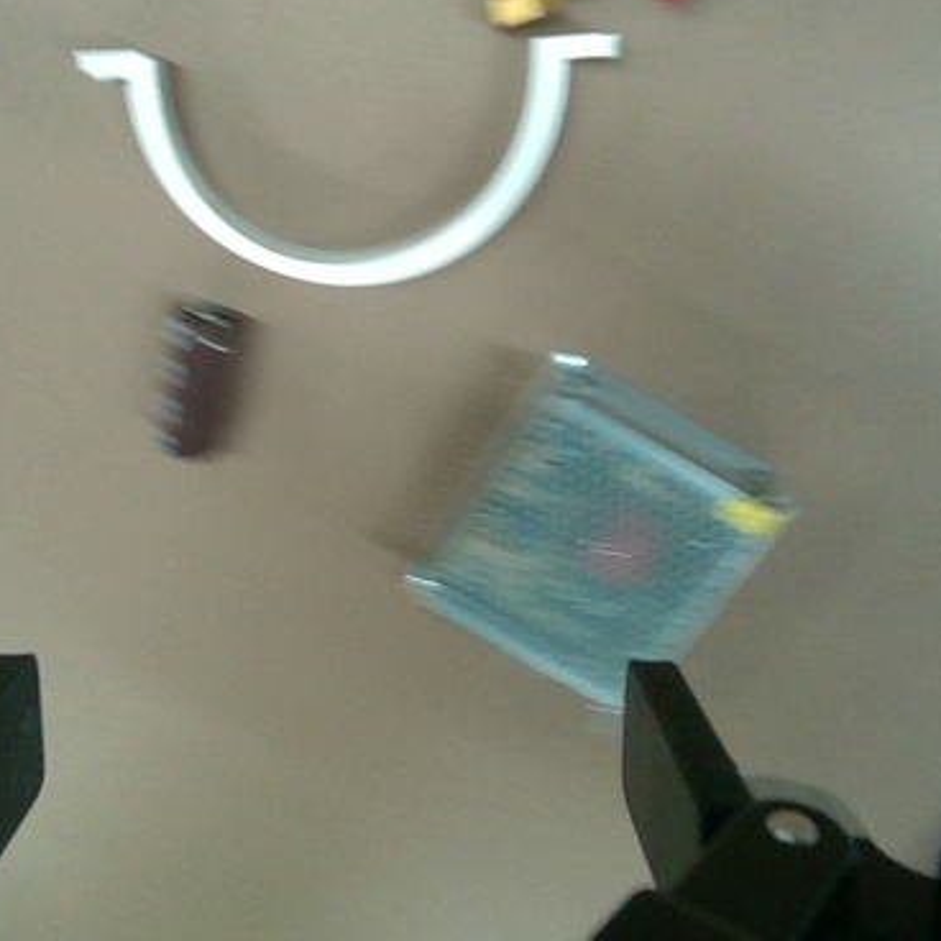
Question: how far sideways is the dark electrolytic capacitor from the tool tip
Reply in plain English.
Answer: Roughly 6.9 cm to the left for the dark electrolytic capacitor.

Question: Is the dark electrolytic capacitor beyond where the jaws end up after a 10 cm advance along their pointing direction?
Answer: yes

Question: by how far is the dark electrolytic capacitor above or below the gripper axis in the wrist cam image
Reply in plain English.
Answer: That's 4.5 cm up, gripper frame.

